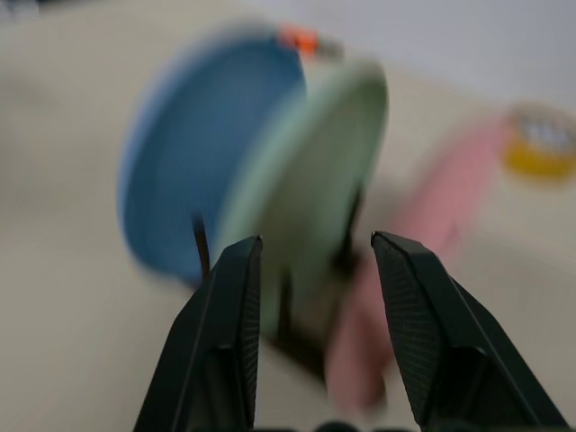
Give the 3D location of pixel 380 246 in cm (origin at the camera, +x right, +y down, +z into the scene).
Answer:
(2.7, 0.8, 9.8)

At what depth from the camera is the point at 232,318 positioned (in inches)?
2.58

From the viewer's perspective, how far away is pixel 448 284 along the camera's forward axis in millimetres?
72

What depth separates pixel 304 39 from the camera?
0.620 meters

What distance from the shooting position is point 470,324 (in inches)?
2.56

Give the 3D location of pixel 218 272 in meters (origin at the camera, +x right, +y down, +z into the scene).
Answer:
(-0.014, 0.012, 0.077)

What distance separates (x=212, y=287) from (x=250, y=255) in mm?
14

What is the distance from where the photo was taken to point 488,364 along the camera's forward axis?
0.061 m

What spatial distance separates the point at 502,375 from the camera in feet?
0.196

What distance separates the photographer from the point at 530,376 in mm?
60

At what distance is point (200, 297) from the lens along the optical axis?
71mm

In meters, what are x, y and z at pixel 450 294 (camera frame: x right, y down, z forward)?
(0.033, 0.015, 0.070)

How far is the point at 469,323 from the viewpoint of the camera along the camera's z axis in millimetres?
65
